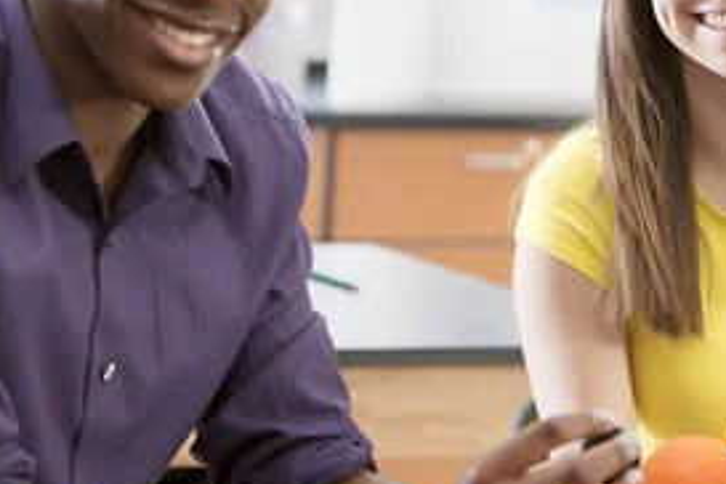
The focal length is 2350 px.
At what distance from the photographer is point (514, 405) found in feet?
9.80

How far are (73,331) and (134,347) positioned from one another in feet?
0.19

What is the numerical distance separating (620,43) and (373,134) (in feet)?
8.29

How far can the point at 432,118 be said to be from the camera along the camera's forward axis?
481 cm

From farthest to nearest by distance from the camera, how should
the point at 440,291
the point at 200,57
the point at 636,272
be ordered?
the point at 440,291 → the point at 636,272 → the point at 200,57

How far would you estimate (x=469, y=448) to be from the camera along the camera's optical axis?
307 centimetres

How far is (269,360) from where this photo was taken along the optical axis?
1810 millimetres

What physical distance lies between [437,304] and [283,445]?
4.47 feet

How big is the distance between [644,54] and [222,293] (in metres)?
0.70

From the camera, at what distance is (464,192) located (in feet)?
16.1

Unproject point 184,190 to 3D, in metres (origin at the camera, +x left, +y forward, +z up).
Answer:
(0.13, 1.74, 0.04)

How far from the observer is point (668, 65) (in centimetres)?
231

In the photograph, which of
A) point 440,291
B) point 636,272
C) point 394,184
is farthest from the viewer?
point 394,184

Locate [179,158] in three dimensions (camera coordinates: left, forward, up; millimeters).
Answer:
(134, 1731, 61)

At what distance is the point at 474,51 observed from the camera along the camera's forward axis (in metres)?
5.01

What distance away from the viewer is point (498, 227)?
4.89 m

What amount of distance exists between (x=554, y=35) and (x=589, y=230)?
2.82 meters

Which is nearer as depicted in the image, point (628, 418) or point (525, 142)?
point (628, 418)

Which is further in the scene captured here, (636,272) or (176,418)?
(636,272)

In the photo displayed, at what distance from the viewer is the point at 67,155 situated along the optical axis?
1.66 meters

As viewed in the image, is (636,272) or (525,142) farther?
(525,142)

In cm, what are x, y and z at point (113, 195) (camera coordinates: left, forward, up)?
(18, 172, 3)

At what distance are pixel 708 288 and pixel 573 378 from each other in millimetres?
171
